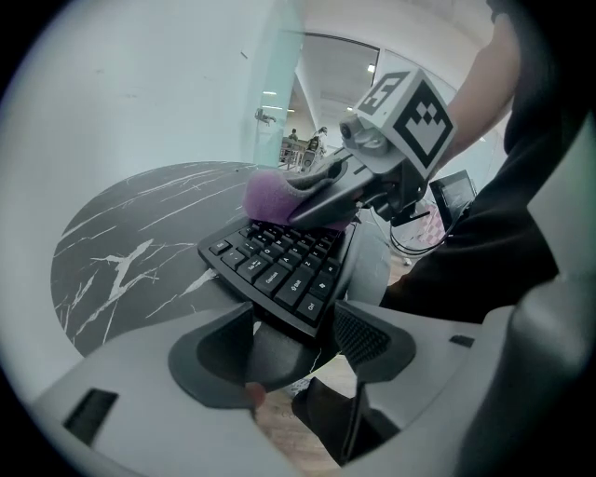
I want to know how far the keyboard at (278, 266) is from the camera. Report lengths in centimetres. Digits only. 12
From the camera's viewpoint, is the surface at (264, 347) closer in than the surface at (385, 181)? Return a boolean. True
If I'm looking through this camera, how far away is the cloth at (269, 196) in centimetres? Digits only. 13
